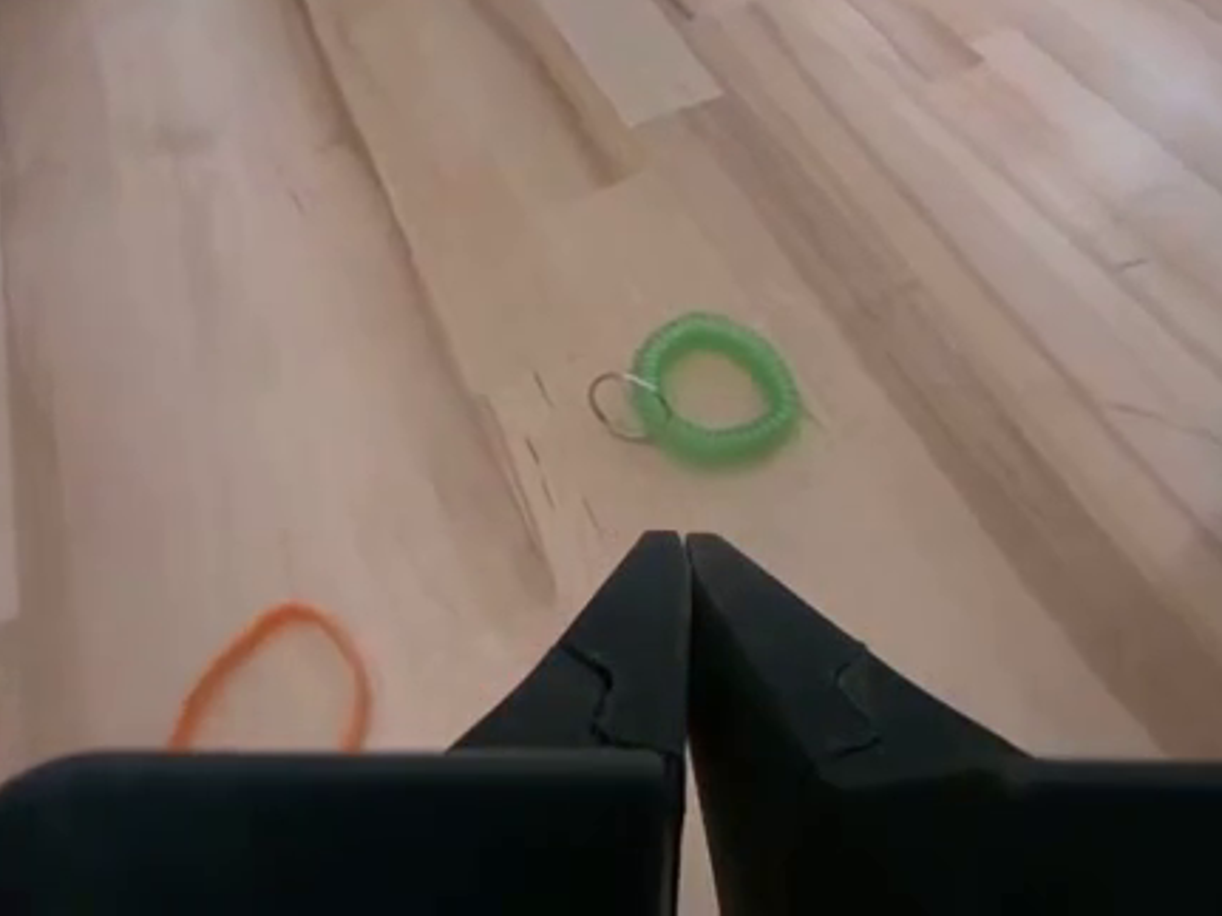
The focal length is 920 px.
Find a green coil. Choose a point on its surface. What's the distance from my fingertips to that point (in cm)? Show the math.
Where the fingertips would meet: pixel (696, 567), depth: about 10.9 cm
Green coil: pixel (713, 446), depth: about 26.2 cm
Ahead = object depth - fingertip depth = 26.2 - 10.9 = 15.3 cm
Right of the fingertips: about 2.0 cm
Down from the fingertips: about -0.8 cm
Distance = sqrt(ahead^2 + right^2 + down^2) = sqrt(15.3^2 + 2.0^2 + (-0.8)^2) = 15.5 cm
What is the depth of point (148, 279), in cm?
32.1
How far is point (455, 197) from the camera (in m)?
0.332
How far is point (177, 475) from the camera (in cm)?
27.5
